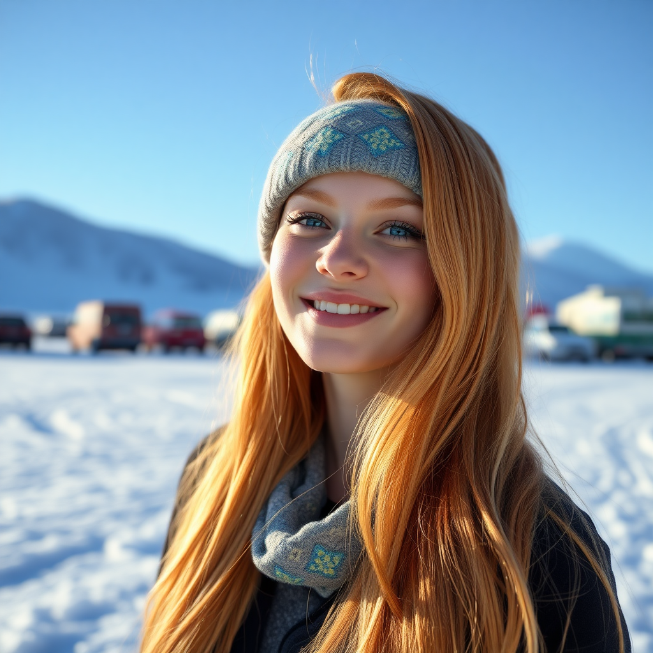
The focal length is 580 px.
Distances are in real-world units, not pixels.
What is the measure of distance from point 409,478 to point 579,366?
652 inches

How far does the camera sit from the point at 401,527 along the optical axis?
1259 mm

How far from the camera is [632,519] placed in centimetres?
388

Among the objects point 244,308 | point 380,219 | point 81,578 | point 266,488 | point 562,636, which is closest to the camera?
point 562,636

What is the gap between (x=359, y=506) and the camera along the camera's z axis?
1298 millimetres

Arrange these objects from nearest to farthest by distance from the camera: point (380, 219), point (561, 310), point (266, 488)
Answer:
point (380, 219) < point (266, 488) < point (561, 310)

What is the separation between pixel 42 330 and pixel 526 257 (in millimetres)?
29635

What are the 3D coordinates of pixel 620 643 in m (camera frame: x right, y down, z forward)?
(0.55, 0.59, 1.07)

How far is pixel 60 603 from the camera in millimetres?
2779

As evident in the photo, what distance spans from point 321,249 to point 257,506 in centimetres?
76

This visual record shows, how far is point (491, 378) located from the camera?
4.55 feet

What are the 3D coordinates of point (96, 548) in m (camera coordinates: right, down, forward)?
(-1.35, 1.31, 3.39)

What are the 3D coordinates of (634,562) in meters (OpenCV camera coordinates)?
(1.77, 1.36, 3.31)

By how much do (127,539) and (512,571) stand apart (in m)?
3.04

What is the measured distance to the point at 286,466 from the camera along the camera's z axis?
174 cm

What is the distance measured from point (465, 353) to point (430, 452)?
0.81ft

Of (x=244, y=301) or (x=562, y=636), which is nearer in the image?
(x=562, y=636)

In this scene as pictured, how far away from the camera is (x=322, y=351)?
1455 mm

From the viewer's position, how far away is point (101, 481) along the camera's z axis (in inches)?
184

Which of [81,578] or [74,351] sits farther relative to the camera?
[74,351]

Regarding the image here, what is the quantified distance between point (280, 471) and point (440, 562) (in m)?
0.67

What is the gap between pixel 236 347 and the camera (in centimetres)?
212

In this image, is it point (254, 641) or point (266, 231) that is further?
point (266, 231)
